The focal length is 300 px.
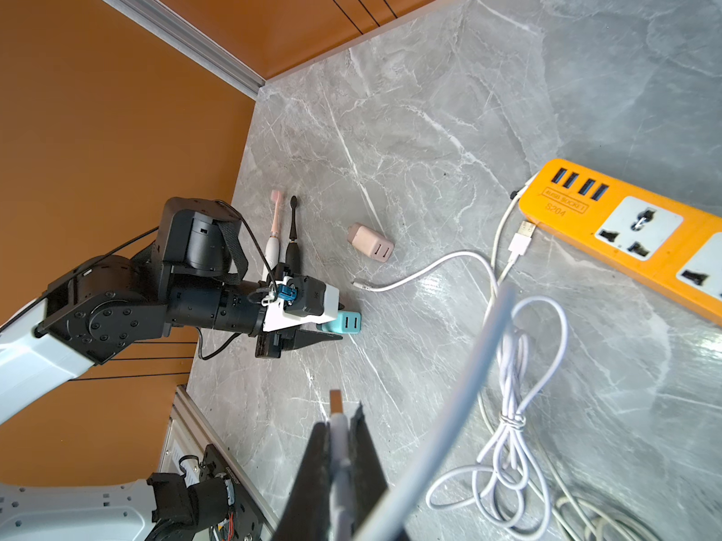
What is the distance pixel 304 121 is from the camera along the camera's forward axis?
562mm

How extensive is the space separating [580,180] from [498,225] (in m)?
0.075

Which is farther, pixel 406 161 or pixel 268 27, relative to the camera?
pixel 268 27

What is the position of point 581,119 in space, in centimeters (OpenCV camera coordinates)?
(19.8, -12.8, 28.6)

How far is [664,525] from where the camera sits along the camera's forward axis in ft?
0.726

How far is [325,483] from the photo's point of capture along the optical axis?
2.76 inches

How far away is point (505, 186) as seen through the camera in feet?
1.043

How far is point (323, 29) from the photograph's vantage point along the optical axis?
53.4 centimetres

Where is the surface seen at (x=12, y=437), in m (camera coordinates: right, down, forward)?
(-0.647, 0.289, 0.524)

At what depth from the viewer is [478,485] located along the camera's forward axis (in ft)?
0.959

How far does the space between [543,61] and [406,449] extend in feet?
1.317

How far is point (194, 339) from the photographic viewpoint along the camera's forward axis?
2.423 ft

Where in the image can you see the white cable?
(456, 397)

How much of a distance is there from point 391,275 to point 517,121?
8.04 inches

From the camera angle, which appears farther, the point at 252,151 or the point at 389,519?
the point at 252,151

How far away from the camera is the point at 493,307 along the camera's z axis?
0.298 meters

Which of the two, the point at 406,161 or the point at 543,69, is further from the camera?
the point at 406,161

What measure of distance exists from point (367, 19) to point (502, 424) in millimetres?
567
